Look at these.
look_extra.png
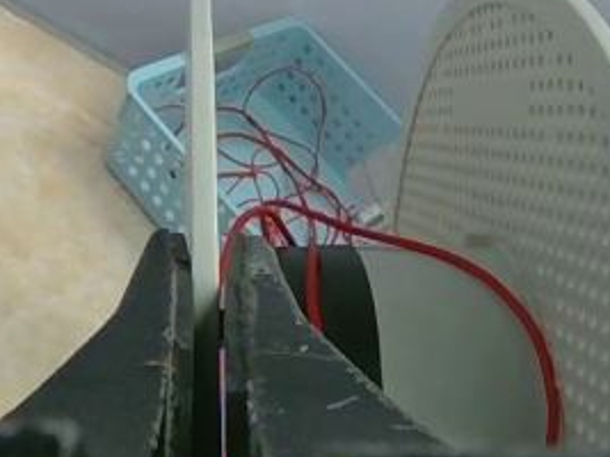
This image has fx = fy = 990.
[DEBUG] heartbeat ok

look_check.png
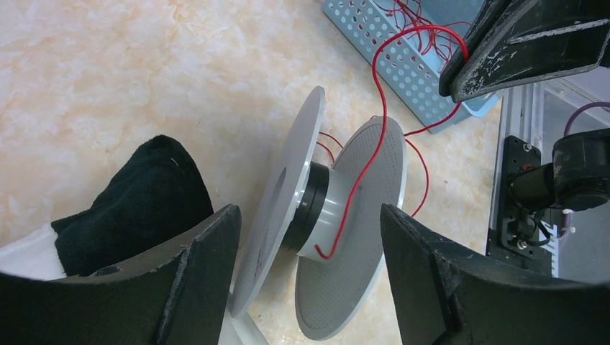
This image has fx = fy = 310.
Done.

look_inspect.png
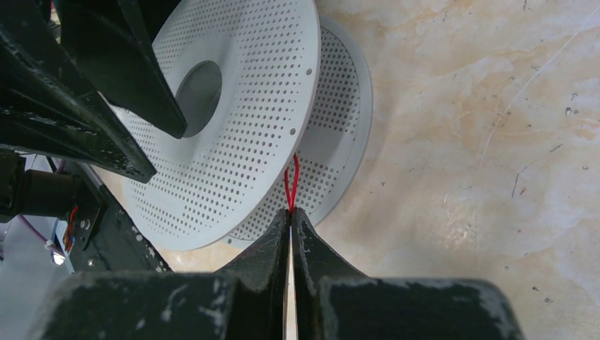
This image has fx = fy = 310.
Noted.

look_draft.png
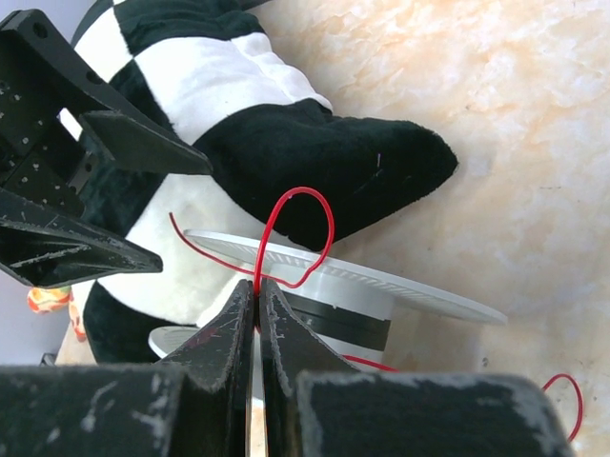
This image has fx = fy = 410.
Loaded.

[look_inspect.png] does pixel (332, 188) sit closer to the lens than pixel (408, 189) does no
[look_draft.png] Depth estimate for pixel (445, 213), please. 34.4 cm
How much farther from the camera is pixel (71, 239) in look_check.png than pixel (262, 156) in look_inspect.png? 3.2 cm
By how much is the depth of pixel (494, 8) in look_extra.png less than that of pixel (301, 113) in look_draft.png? 13.1 cm
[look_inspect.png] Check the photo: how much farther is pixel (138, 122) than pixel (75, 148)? 8.6 cm
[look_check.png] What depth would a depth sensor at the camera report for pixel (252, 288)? 18.5 cm
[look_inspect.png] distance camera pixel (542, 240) 13.5 cm
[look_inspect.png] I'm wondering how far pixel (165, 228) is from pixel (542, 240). 20.1 cm
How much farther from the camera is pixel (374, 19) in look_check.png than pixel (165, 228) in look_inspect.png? 23.4 cm
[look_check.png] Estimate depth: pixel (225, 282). 12.4 cm
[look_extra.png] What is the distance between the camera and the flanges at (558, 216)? 17.1 cm
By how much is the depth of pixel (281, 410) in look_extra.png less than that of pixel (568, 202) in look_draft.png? 20.8 cm
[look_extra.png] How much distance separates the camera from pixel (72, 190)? 72.1 cm
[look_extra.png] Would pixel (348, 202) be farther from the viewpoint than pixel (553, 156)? yes
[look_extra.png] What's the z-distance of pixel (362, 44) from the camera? 83.2 cm
